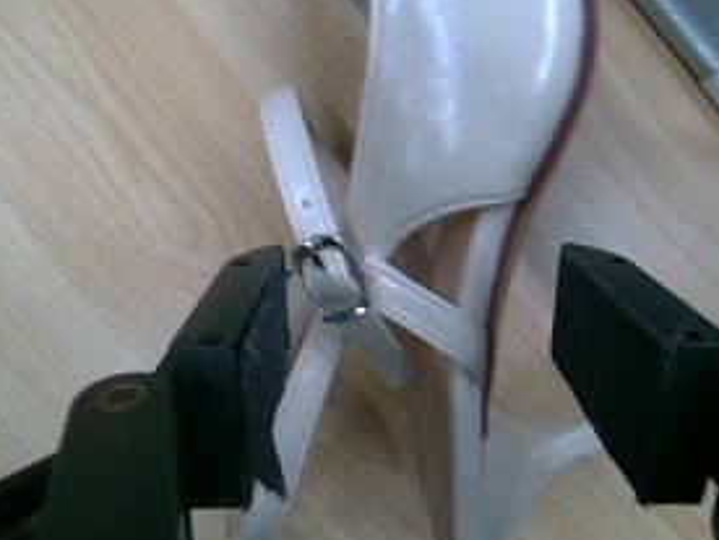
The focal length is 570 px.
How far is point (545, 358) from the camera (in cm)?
18.0
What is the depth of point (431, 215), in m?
0.114
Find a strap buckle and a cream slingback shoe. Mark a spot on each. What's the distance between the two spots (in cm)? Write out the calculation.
Strap buckle: pixel (352, 306), depth ≈ 11.7 cm
Cream slingback shoe: pixel (472, 6), depth ≈ 11.1 cm
Gap across the image ≈ 6.4 cm
Depth gap = 11.7 - 11.1 = 0.6 cm
Total distance = sqrt(gap across the image^2 + depth gap^2) = sqrt(6.4^2 + 0.6^2) = 6.4 cm
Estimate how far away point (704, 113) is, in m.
0.190
